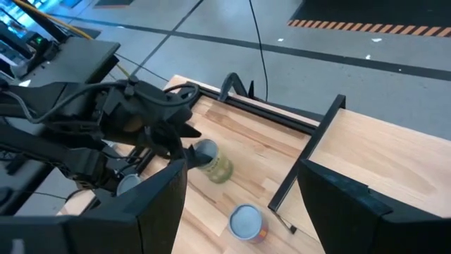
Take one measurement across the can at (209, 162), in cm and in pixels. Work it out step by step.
Actual size ~ 6.0 cm
Opposite edges: (201, 170), (222, 152)
Size in the image = sqrt((222 - 201)**2 + (170 - 152)**2) = 28 px
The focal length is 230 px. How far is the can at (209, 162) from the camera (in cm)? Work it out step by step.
Depth = focal length * actual size / size in the image = 230 * 6.0 / 28 = 49.3 cm
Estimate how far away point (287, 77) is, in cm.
176.4
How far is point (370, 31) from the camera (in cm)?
170.2
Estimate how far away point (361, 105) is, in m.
1.412
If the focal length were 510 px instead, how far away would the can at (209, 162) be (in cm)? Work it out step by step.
Depth = focal length * actual size / size in the image = 510 * 6.0 / 28 = 109.3 cm
